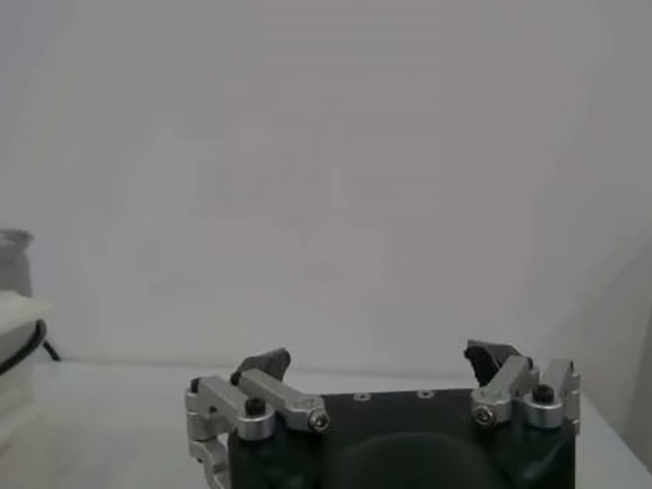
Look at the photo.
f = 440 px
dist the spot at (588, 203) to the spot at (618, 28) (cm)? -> 19 cm
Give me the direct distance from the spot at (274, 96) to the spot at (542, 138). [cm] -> 32 cm
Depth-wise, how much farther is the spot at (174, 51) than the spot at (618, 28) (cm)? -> 9 cm
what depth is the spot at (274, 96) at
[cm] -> 54 cm
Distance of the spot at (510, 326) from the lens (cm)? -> 55 cm
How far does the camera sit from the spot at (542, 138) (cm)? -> 49 cm
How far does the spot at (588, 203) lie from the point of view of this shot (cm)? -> 50 cm
